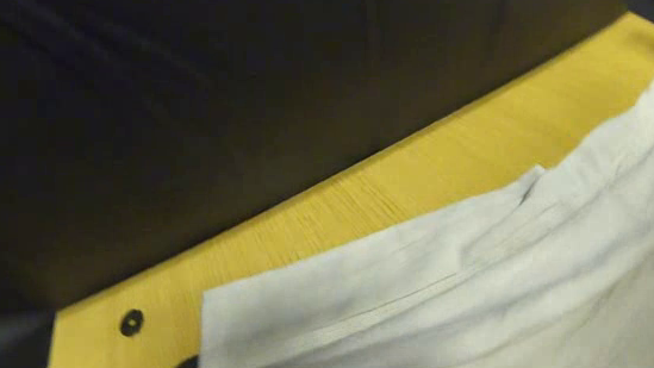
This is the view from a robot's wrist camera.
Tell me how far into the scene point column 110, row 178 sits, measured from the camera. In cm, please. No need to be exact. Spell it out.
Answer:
Sixteen centimetres
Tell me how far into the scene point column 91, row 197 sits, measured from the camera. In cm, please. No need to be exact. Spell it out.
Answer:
Seventeen centimetres
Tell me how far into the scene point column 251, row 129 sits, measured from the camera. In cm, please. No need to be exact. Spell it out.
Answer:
Nineteen centimetres
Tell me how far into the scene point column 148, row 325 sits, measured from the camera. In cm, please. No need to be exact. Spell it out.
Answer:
Twenty-one centimetres
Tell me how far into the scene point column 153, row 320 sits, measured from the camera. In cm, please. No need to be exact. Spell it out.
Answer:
Twenty-one centimetres
